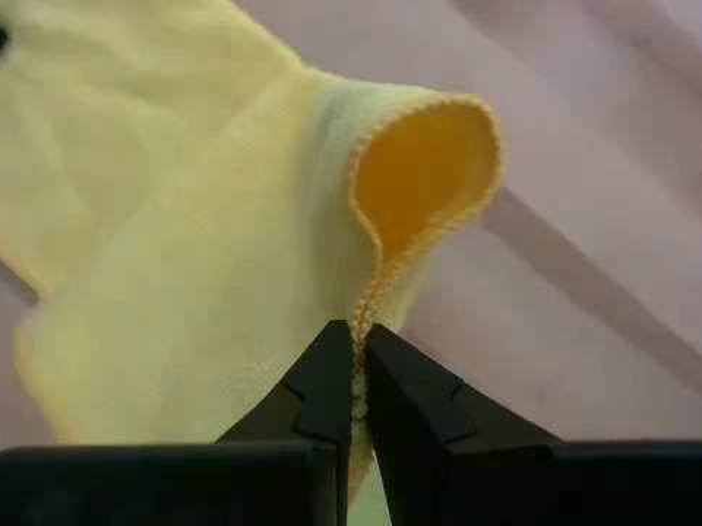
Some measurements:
<question>How far back from the lens is the point at (323, 352) (mm)?</question>
<answer>~86 millimeters</answer>
<question>Where along the depth axis is the point at (354, 79), counting from the camera (mm)?</question>
<answer>~201 millimeters</answer>
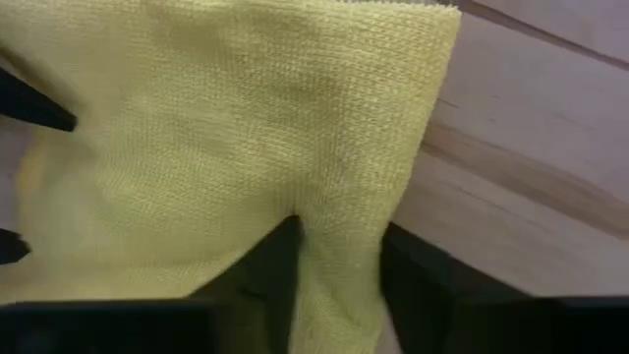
<question>How far back from the lens is the point at (218, 245) (mm)?</question>
<answer>~121 millimeters</answer>
<question>Where along the depth axis is the point at (469, 88), counting from the camera (mm)?</question>
<answer>~95 millimeters</answer>
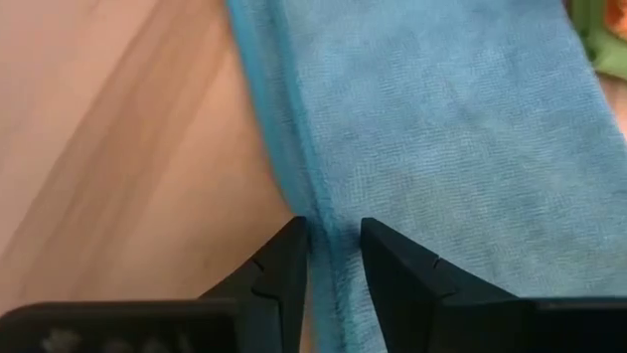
<question>How far back from the lens is the point at (244, 17) (mm)?</question>
<answer>~124 millimeters</answer>
<question>Where along the depth axis is the point at (272, 23), counting from the camera (mm)?</question>
<answer>~126 millimeters</answer>
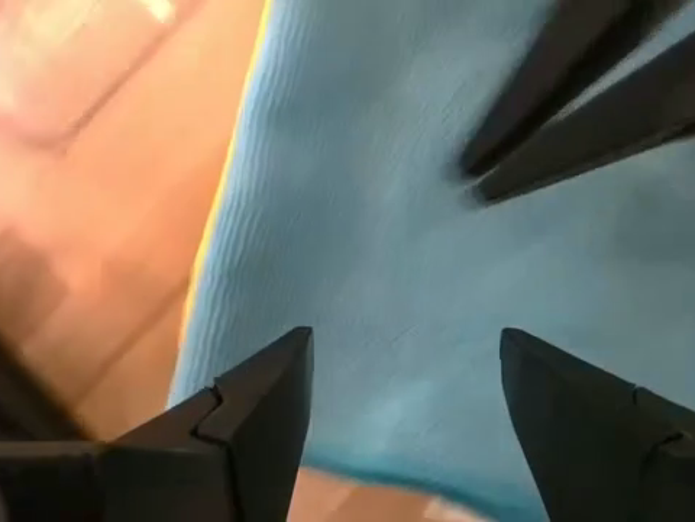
<question>How far back from the lens is the point at (414, 77) (mm)?</question>
<answer>~172 millimeters</answer>
<question>Where along the depth axis is the point at (228, 379), counting from the camera (mm)?</question>
<answer>~79 millimeters</answer>
